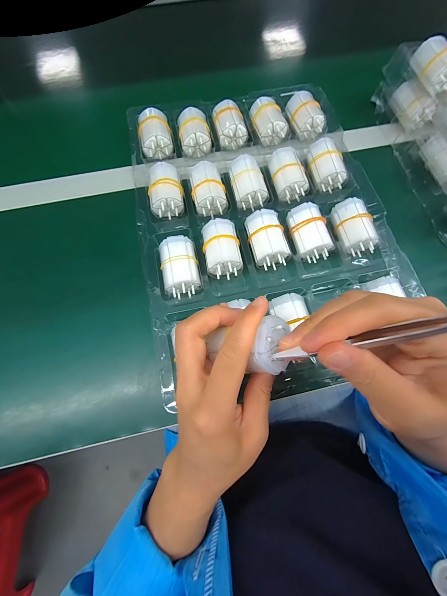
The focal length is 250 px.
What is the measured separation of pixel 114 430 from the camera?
238 mm

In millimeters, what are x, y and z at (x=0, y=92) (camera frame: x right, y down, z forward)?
(-818, -757, 907)

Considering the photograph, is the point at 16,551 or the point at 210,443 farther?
the point at 16,551

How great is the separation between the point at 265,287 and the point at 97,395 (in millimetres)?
212

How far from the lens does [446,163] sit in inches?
11.97

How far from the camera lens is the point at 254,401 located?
175 millimetres

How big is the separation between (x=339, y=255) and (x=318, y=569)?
0.900 ft

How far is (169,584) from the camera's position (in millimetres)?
170

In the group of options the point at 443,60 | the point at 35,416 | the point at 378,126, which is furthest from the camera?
the point at 378,126

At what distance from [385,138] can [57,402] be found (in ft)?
1.740

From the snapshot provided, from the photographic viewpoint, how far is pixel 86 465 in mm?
716

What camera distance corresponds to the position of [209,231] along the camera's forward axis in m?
0.274

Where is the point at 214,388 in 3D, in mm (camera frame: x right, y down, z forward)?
(-5, 54, 147)

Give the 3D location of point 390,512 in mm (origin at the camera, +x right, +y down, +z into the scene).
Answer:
(121, 156, 179)

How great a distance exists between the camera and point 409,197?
0.331 m

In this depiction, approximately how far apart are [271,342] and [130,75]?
66.97 inches

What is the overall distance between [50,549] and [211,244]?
94.0 centimetres

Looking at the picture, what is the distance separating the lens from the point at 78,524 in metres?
0.679

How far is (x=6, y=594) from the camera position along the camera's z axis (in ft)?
1.856

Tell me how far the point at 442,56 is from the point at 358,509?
0.490 meters

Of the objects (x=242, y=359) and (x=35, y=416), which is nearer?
(x=242, y=359)

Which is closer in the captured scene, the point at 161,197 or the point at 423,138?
the point at 161,197

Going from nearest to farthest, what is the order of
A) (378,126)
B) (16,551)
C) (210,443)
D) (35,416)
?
(210,443)
(35,416)
(378,126)
(16,551)
